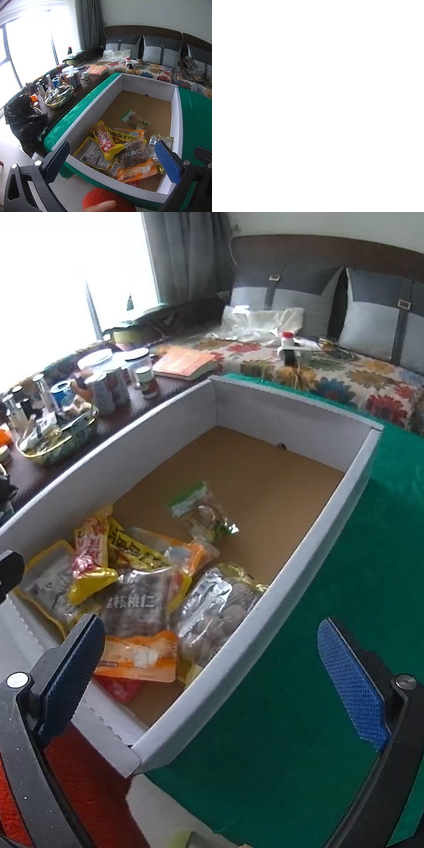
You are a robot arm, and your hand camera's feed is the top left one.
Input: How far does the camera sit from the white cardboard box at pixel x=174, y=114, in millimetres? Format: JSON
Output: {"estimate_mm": 315}
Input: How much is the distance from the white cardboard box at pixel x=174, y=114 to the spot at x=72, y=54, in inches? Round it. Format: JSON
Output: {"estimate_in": 63}
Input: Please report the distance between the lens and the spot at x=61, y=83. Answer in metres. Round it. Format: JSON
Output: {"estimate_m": 0.83}
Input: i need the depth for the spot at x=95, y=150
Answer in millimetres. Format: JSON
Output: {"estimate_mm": 270}
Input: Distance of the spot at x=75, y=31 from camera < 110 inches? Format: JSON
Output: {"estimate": true}
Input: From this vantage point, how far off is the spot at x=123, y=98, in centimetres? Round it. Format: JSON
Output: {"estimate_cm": 51}
